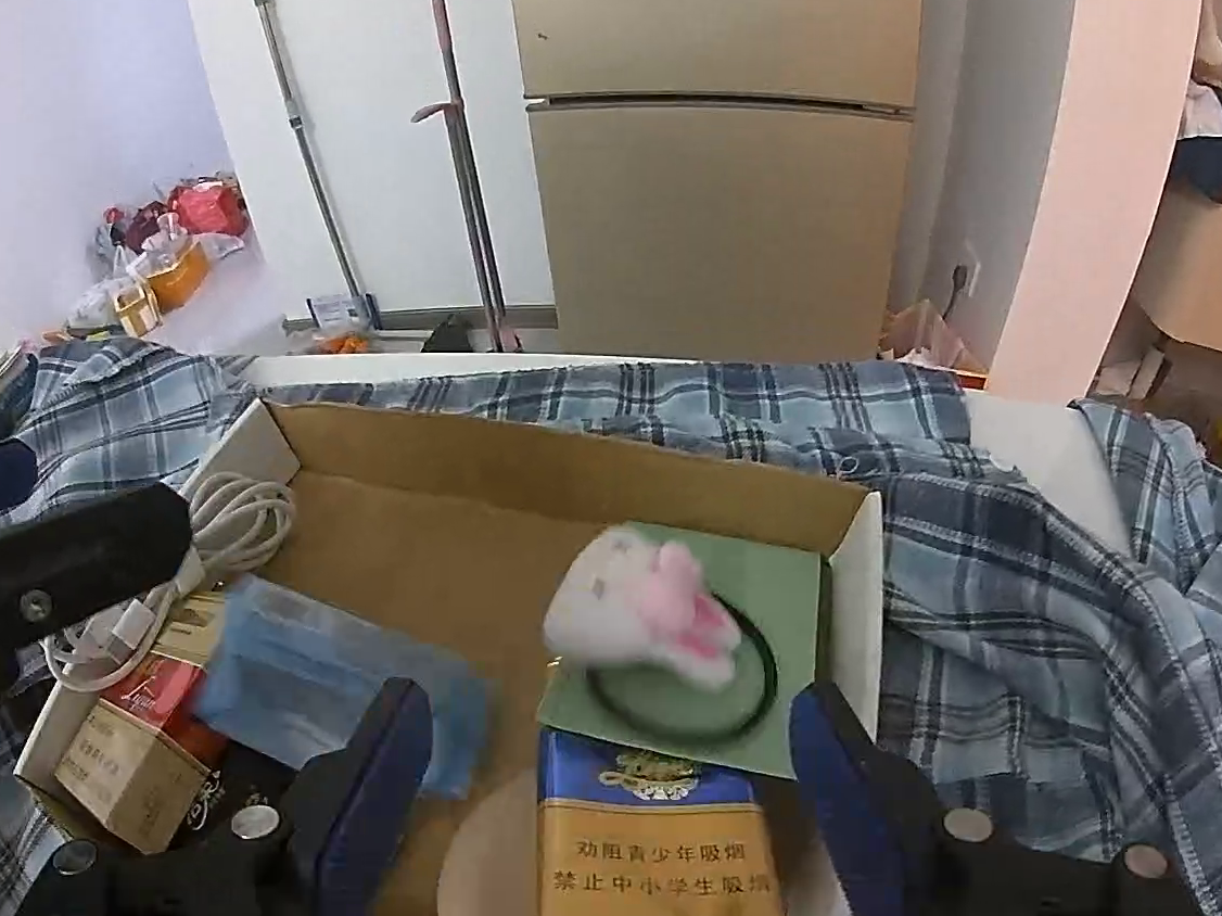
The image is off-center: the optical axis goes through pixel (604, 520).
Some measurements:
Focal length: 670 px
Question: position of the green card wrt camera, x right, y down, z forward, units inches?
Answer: [2.2, 1.0, 7.9]

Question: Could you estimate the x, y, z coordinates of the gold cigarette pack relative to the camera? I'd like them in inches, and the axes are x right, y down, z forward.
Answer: [0.5, 2.9, 5.2]

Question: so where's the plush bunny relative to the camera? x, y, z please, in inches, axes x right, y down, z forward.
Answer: [0.4, 1.0, 6.5]

